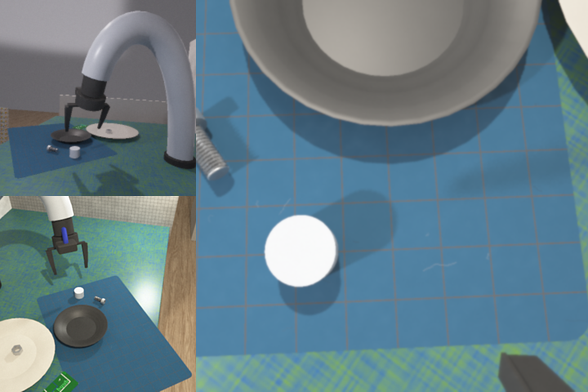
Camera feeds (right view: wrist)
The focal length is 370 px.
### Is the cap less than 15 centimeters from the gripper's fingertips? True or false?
true

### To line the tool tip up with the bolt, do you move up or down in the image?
From the wrist cam's viewpoint, getting the tool on the bolt means going up.

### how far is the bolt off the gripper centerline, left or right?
Relative to the jaws, the side-to-side position of the bolt is 6.8 centimeters left.

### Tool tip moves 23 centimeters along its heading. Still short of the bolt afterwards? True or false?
false

